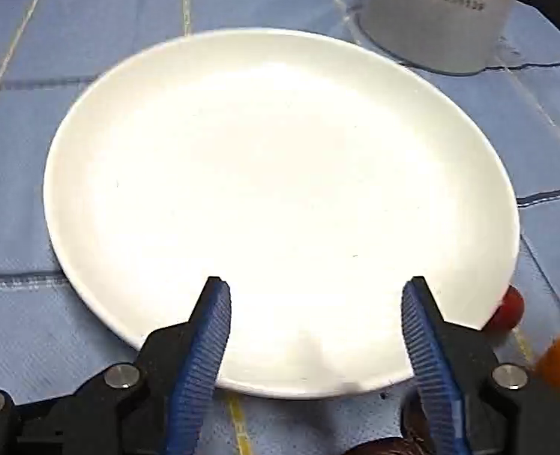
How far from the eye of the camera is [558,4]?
1198 millimetres

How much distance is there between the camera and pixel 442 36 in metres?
0.358

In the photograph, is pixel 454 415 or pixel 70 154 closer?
pixel 454 415

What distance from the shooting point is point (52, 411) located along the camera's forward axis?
2.77 inches

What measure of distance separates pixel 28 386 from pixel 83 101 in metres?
0.159

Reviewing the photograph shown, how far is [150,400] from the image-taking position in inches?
2.99

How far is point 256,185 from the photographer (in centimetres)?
26.8

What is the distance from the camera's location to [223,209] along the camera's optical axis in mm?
254

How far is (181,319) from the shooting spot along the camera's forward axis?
0.199 meters

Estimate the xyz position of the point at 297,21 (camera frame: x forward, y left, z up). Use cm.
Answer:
(40.3, -1.5, 19.3)

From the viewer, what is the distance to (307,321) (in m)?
0.216

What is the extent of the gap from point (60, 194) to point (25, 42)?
0.224m

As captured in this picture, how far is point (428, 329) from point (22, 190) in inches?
9.55

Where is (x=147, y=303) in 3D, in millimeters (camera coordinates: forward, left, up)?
(198, 59, -35)

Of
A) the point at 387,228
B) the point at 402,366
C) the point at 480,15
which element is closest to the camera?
the point at 402,366

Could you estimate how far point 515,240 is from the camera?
0.222 metres

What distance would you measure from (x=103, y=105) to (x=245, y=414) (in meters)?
0.189

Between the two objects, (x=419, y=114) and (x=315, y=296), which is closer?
(x=315, y=296)

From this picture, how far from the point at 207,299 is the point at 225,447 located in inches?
4.09

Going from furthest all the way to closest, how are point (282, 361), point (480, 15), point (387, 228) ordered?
1. point (480, 15)
2. point (387, 228)
3. point (282, 361)

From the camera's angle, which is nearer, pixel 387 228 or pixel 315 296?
pixel 315 296

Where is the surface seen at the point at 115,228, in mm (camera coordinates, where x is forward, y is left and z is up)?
(229, 86, -2)

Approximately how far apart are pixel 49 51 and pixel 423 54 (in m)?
0.326
